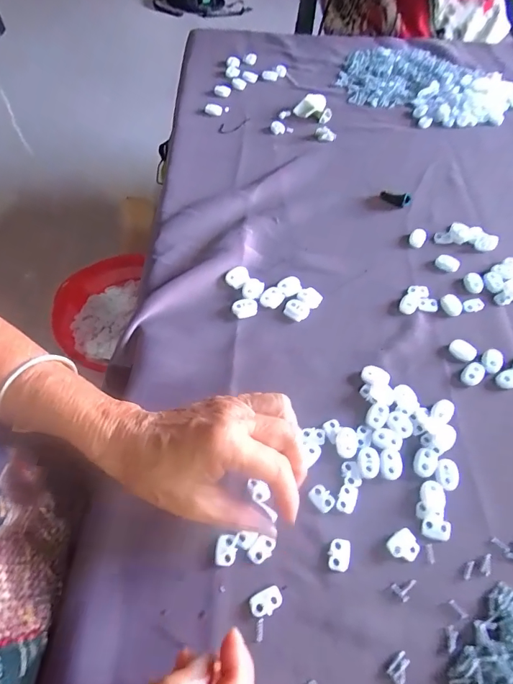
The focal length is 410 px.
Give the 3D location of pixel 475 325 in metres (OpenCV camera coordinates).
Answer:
(0.205, -0.015, 0.380)

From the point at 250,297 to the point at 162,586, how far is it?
24.3 centimetres

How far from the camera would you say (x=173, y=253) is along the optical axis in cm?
42.1

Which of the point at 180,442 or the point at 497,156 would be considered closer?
the point at 180,442

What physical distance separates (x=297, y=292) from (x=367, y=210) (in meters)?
0.153

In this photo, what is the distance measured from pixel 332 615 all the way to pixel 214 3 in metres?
2.314

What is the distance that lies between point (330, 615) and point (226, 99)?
0.618 metres

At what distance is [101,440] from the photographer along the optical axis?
0.250 meters

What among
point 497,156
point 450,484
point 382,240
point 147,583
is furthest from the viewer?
point 497,156

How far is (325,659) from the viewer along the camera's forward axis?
0.242 meters

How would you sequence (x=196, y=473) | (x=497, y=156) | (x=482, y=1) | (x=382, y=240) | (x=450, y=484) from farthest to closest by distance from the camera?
1. (x=482, y=1)
2. (x=497, y=156)
3. (x=382, y=240)
4. (x=450, y=484)
5. (x=196, y=473)

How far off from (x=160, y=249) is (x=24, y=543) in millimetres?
279

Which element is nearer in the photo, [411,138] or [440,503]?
[440,503]

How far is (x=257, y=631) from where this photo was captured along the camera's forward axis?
0.249 m

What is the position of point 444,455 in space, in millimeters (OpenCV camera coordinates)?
(143, 86, 308)

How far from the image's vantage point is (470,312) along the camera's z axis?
0.389 meters

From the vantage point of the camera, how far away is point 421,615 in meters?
0.255

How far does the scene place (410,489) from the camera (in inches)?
11.72

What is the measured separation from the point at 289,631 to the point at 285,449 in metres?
0.111

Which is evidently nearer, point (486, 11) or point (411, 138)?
point (411, 138)

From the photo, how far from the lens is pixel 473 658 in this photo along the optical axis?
24.0 cm

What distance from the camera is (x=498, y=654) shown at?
23.9 cm

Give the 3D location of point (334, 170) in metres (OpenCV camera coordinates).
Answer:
(0.095, -0.210, 0.507)
